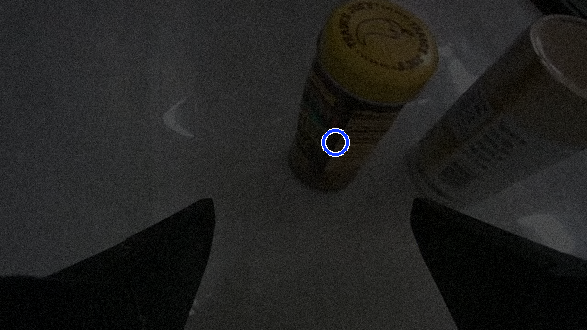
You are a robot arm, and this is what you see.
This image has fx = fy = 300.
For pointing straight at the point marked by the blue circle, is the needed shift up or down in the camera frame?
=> up
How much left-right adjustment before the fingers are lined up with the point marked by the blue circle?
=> 0.9 cm to the right
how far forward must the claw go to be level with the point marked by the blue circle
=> 4.0 cm
